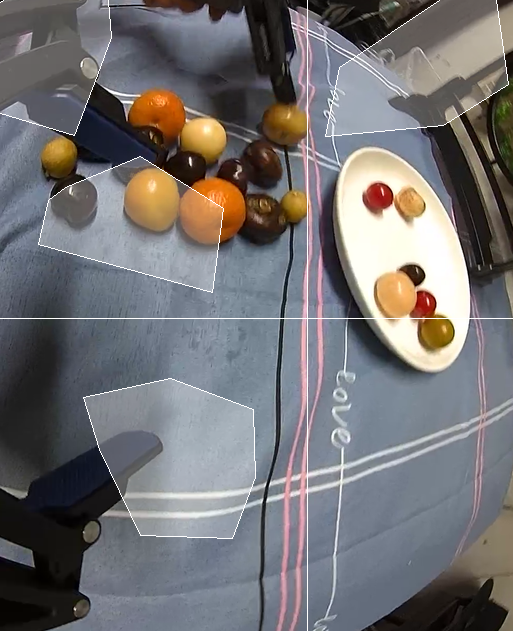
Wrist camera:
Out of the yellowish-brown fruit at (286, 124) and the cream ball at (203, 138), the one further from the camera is the yellowish-brown fruit.
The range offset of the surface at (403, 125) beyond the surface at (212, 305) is 220 millimeters.
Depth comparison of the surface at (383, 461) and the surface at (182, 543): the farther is the surface at (383, 461).
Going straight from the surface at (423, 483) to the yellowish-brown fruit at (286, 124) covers 393 millimeters.
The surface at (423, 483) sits 285 millimeters from the camera.
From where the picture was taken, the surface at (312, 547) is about 211 millimeters away.
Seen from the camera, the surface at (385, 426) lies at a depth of 276 millimeters.
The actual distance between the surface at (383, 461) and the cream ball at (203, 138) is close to 321 millimeters.
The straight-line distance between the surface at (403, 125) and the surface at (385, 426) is 483 millimeters.
